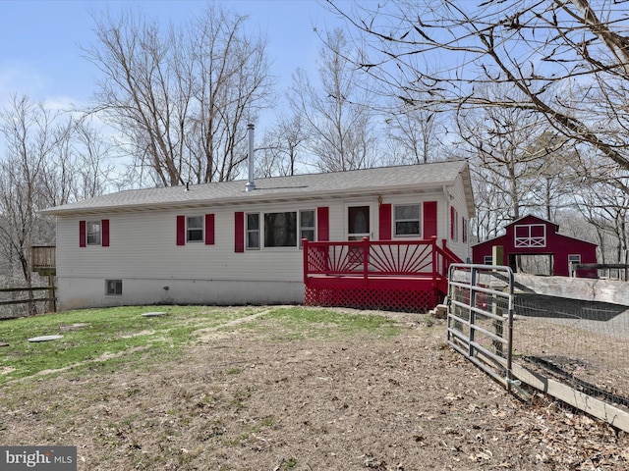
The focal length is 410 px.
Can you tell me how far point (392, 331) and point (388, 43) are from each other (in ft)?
17.5

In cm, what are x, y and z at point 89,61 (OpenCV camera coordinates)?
(-1235, -959, 2272)

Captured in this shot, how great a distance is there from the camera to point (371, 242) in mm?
10203

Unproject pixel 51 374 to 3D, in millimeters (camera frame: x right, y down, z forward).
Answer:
(-3283, 1737, 5160)

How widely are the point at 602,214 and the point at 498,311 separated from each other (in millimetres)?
28190

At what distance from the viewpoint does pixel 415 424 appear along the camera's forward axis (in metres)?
3.46

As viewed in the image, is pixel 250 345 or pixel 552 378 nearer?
pixel 552 378

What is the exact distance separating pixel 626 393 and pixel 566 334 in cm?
328

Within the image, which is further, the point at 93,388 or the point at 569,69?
the point at 93,388

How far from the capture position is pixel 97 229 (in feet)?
50.0

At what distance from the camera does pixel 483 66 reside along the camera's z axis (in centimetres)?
301

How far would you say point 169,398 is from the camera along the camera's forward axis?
4125mm

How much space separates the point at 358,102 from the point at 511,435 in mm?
2994

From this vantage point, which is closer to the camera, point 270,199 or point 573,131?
point 573,131

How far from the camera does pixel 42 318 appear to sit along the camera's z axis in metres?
12.3

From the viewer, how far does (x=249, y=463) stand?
2.95 m

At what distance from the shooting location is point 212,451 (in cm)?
311

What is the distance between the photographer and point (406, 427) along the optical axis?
3.41m

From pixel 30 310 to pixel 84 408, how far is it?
16018 mm

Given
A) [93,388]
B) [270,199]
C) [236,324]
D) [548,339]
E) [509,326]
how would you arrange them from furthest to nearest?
[270,199]
[236,324]
[548,339]
[93,388]
[509,326]

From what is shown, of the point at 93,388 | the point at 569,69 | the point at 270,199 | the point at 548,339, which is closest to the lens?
the point at 569,69

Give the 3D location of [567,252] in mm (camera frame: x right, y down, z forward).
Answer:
(10824, 736, 17672)

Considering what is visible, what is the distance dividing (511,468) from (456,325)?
11.8 ft
